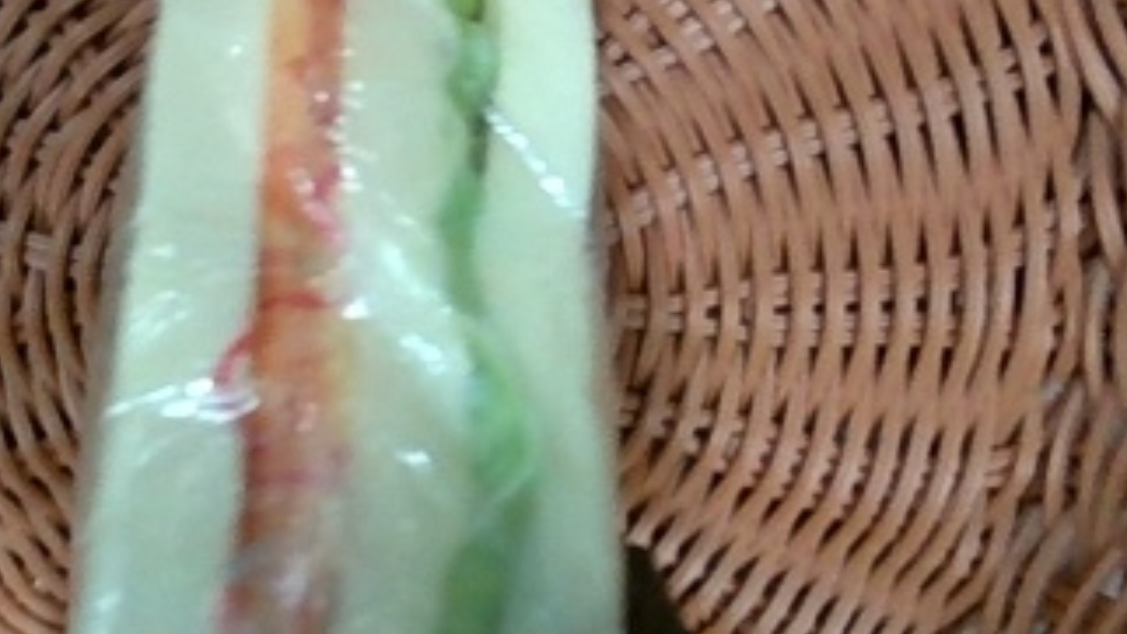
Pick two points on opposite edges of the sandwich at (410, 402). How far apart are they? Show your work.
Actual span ≈ 4.9 cm
Opposite edges: (105, 369), (606, 424)
Span in pixels = √((606 - 105)² + (424 - 369)²) = 504 px
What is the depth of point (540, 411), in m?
0.131
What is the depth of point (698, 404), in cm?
20.0
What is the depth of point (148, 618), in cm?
12.1
